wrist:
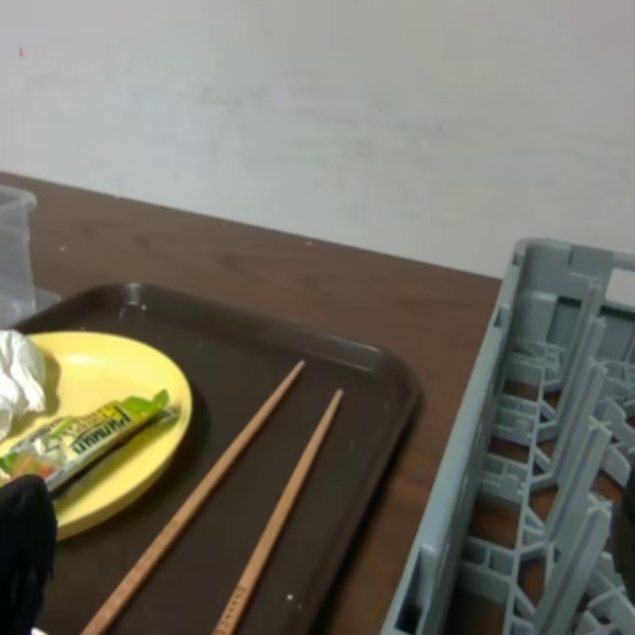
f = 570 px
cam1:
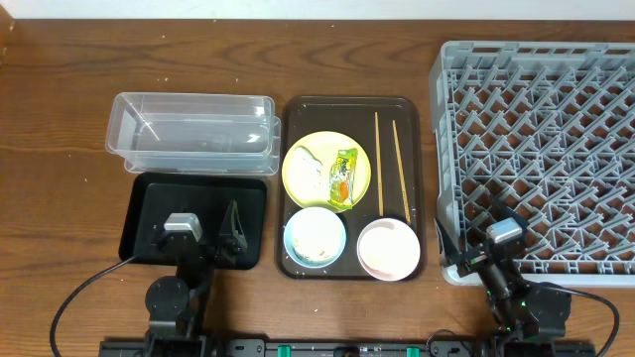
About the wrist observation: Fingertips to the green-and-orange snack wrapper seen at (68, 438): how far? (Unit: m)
About 0.279 metres
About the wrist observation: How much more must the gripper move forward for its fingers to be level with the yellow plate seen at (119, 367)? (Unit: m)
About 0.281 metres
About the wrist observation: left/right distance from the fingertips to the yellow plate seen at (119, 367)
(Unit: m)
0.148 metres to the left
